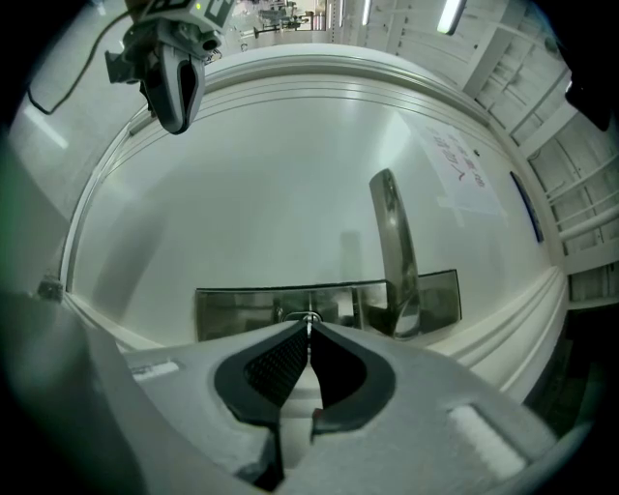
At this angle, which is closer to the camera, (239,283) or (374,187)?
(374,187)

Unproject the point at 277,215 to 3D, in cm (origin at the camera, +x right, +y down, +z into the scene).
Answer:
(-4.0, -3.9, 17.3)

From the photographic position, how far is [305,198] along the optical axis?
0.179 meters

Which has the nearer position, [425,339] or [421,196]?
[425,339]

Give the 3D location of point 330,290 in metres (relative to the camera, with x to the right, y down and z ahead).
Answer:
(0.020, 0.043, 0.142)

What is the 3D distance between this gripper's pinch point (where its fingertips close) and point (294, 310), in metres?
0.031

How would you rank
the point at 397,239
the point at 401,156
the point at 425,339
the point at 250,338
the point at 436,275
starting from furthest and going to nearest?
1. the point at 401,156
2. the point at 436,275
3. the point at 425,339
4. the point at 397,239
5. the point at 250,338

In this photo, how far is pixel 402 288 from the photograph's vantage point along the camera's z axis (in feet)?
0.285

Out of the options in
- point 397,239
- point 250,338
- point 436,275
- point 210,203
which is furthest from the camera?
point 210,203

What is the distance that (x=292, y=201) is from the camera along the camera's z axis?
0.178m

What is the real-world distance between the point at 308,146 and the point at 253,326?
0.850ft

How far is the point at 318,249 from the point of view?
0.160m

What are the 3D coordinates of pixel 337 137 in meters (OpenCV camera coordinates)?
(0.046, -0.189, 0.216)

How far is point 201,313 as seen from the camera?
0.135m

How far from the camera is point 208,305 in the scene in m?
0.138

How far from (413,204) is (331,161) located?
0.133 meters

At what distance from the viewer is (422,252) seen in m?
0.157

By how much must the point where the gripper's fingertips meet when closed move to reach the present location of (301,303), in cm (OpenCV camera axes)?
(-0.2, 0.2, 3.1)

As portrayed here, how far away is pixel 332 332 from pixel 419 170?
0.894 feet

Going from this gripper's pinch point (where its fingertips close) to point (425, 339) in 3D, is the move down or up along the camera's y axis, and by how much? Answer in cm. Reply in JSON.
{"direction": "down", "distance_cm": 5.0}

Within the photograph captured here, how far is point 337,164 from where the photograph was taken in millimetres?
196

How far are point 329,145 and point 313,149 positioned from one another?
0.091 ft

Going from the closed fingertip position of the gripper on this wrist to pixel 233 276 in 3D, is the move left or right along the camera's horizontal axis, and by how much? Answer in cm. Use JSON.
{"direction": "left", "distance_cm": 7.9}

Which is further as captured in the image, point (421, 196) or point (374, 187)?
point (421, 196)

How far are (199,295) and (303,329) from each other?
0.131 m

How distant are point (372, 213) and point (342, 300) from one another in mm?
111

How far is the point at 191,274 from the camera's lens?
0.497 ft
